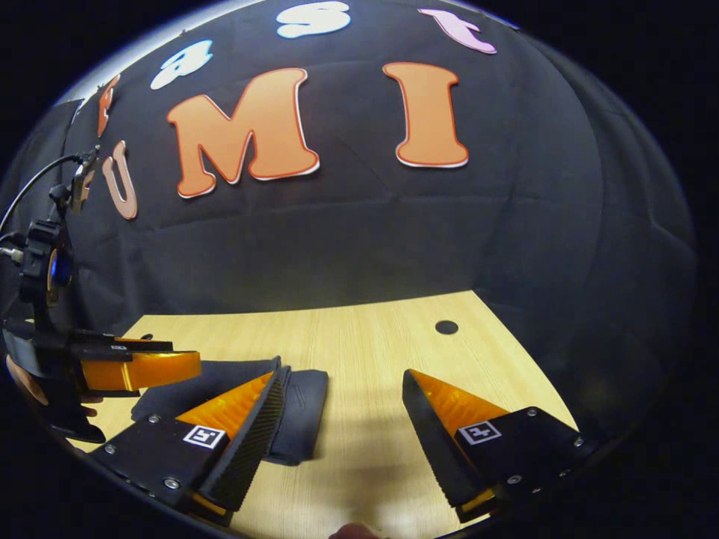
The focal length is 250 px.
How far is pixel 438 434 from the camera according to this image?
0.079 meters

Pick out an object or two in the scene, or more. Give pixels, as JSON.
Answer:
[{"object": "jeans", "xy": [304, 401]}]

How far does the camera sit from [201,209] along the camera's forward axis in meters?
0.448

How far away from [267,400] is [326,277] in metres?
0.473

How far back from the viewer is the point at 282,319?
1.702 ft

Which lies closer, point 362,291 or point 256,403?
point 256,403

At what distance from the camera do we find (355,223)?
0.513 metres

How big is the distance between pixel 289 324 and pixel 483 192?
556mm

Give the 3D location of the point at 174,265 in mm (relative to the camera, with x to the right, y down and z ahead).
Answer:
(-485, -16, 496)

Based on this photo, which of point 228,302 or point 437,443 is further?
point 228,302

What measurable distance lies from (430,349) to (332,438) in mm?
254

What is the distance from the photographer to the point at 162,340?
1.369 ft

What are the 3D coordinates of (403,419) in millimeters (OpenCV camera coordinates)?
(67, 234, 269)

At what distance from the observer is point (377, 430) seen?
0.252 meters

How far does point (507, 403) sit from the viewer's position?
0.270m

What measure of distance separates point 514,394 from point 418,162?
525mm

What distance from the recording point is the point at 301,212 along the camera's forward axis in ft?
1.606
